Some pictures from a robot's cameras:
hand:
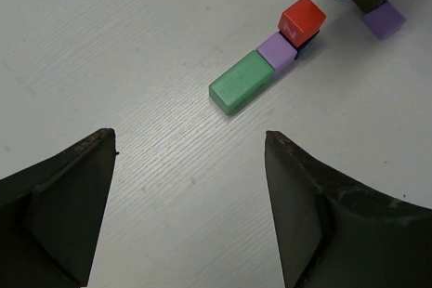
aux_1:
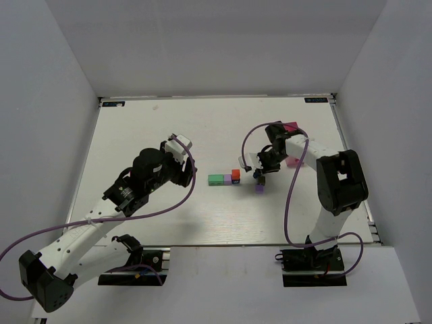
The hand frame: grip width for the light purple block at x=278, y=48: 2.8 cm
